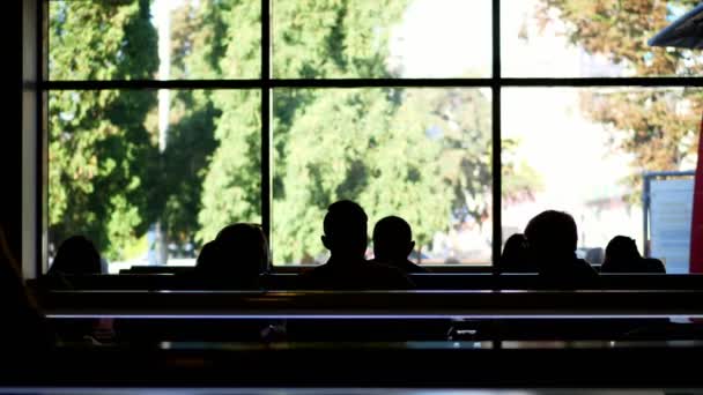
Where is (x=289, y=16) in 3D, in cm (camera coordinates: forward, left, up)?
(702, 45, 130)

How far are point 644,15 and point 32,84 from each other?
4.41 m

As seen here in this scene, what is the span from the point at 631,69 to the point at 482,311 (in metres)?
5.05

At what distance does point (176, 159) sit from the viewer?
704cm

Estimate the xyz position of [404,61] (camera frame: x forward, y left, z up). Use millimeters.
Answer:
(6945, -375, 969)

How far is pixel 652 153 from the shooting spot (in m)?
6.90

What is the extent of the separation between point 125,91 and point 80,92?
1.11ft

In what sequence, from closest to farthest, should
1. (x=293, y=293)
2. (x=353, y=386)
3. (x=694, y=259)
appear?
(x=353, y=386) < (x=293, y=293) < (x=694, y=259)

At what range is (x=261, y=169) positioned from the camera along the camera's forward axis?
23.0ft

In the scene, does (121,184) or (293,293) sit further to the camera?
(121,184)

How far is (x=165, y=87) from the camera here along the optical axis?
698 cm

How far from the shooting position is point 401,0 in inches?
278

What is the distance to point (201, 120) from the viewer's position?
702cm

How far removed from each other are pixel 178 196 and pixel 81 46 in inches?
51.8

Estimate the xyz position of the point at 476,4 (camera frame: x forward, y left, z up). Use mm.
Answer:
(6973, -898, 1386)

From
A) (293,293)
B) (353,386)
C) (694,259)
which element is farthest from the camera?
(694,259)

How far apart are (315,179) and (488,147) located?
1260mm

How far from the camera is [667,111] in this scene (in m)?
6.91

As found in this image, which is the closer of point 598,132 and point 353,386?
point 353,386

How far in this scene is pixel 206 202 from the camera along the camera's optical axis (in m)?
7.01

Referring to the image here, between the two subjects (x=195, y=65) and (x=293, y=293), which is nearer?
(x=293, y=293)

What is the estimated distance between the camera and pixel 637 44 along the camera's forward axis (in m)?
6.93

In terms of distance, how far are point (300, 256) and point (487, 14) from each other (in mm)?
2197
